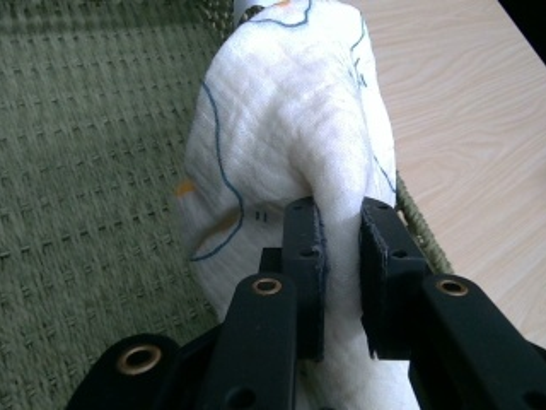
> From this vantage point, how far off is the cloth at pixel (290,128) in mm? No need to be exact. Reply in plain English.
I'd say 108 millimetres.
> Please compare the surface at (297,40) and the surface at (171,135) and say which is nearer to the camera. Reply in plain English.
Closer: the surface at (297,40)
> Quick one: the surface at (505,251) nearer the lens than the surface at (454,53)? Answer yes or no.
yes
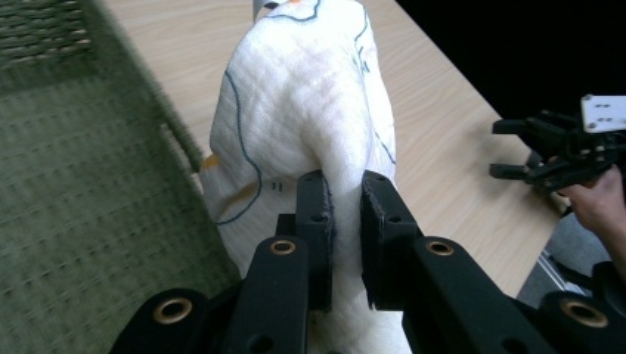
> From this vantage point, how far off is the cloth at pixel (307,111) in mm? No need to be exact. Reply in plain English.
I'd say 103 millimetres.
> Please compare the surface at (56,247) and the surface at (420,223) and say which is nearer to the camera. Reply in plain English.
Closer: the surface at (56,247)
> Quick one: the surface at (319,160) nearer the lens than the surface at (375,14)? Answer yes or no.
yes
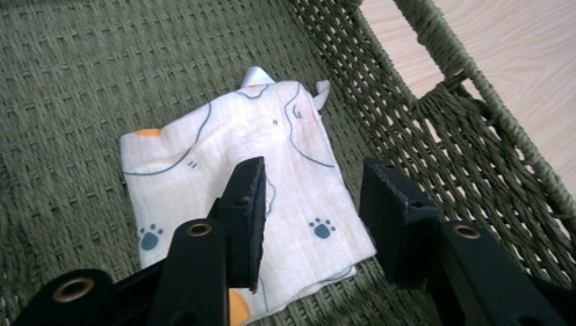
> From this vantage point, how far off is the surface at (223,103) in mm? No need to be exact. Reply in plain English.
I'd say 207 millimetres.
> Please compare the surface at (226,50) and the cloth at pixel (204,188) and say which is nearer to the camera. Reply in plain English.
Closer: the cloth at pixel (204,188)
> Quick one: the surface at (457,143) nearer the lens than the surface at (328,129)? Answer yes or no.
yes
